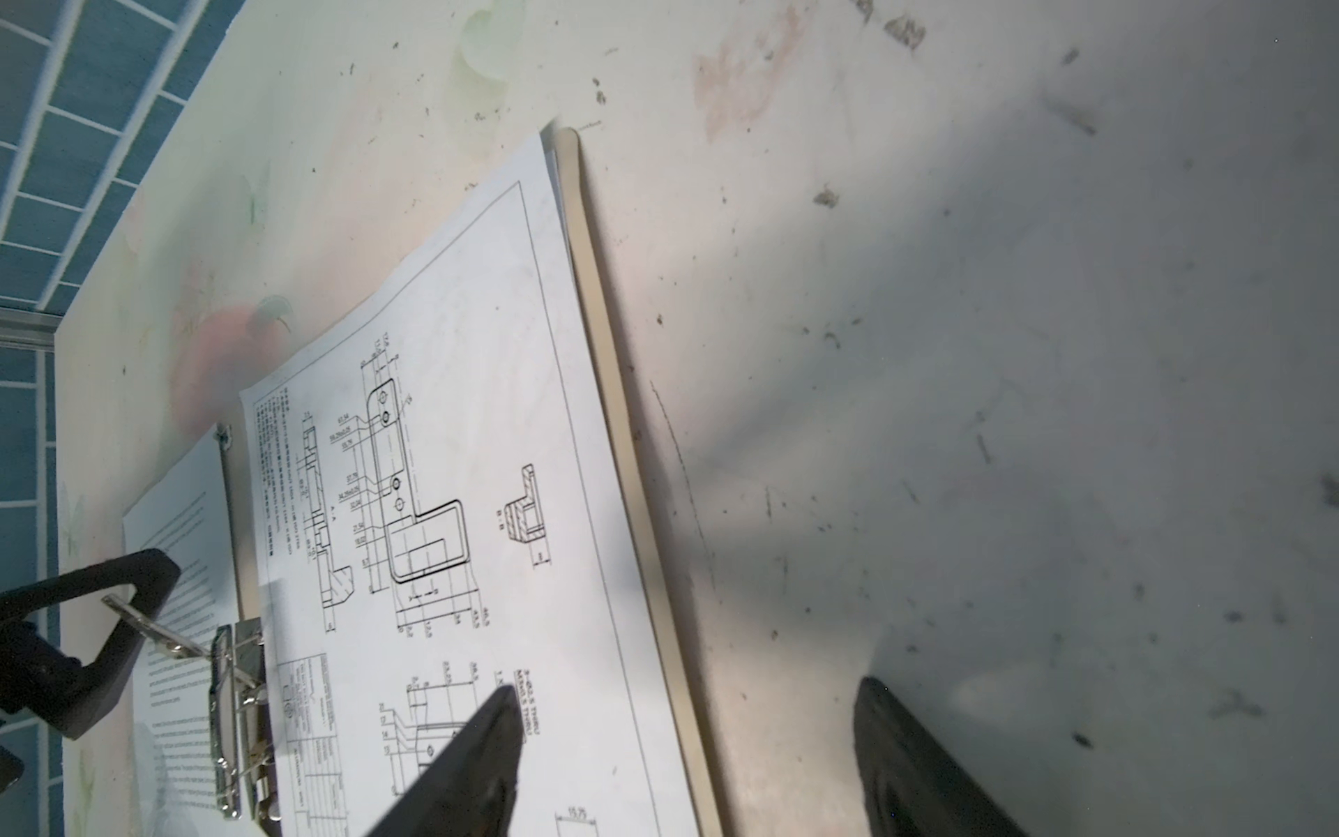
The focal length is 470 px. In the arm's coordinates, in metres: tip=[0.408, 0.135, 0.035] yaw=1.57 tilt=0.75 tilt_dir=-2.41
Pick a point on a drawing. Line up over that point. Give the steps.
Drawing: at (523, 513)
Spot straight below the gripper: (720, 664)
Gap right in the picture ≈ -0.066 m
Gap up in the picture ≈ 0.031 m
Picture right, in the arm's axes = (cos(yaw), sin(yaw)) = (cos(1.57), sin(1.57)) = (0.001, 1.000)
Picture up, in the arm's axes = (-sin(yaw), cos(yaw)) = (-1.000, 0.001)
Move = gap right × picture right + gap up × picture up = -0.066 × (0.001, 1.000) + 0.031 × (-1.000, 0.001) = (-0.031, -0.066) m
Goal = tip + move = (0.408, 0.135) + (-0.031, -0.066) = (0.377, 0.069) m
Distance to move = √((-0.031)² + (-0.066)²) = 0.073 m
Lined up to begin with (within 0.02 m)? 0.073 ≥ 0.02, so no
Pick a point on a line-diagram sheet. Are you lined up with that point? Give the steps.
Line-diagram sheet: at (443, 538)
Spot straight below the gripper: (720, 664)
Gap right in the picture ≈ -0.107 m
Gap up in the picture ≈ 0.021 m
Picture right, in the arm's axes = (cos(yaw), sin(yaw)) = (cos(1.57), sin(1.57)) = (0.001, 1.000)
Picture up, in the arm's axes = (-sin(yaw), cos(yaw)) = (-1.000, 0.001)
Move = gap right × picture right + gap up × picture up = -0.107 × (0.001, 1.000) + 0.021 × (-1.000, 0.001) = (-0.021, -0.107) m
Goal = tip + move = (0.408, 0.135) + (-0.021, -0.107) = (0.387, 0.028) m
Distance to move = √((-0.021)² + (-0.107)²) = 0.109 m
Lined up (within 0.02 m)? 0.109 ≥ 0.02, so no
